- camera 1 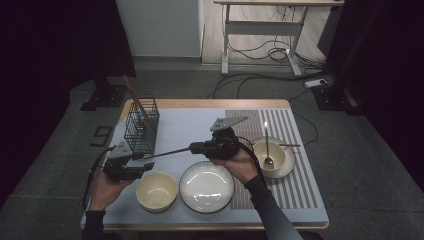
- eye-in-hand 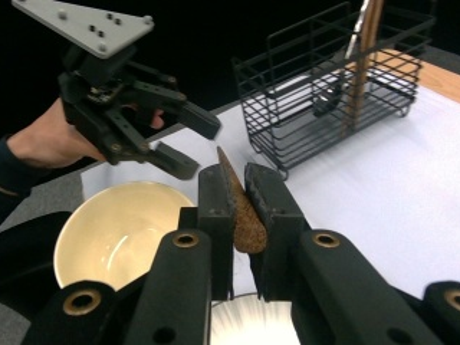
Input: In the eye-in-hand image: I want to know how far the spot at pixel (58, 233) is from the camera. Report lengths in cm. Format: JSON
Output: {"result_cm": 39.1}
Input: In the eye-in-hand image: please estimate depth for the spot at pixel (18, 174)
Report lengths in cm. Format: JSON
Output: {"result_cm": 30.4}
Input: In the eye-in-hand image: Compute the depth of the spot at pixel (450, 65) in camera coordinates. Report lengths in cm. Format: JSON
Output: {"result_cm": 156.2}
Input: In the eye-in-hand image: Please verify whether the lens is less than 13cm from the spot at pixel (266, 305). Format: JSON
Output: {"result": false}
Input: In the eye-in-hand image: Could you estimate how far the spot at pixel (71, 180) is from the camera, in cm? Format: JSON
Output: {"result_cm": 152.0}
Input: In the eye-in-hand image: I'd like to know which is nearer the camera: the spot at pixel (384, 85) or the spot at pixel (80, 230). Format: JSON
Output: {"result": "spot at pixel (80, 230)"}
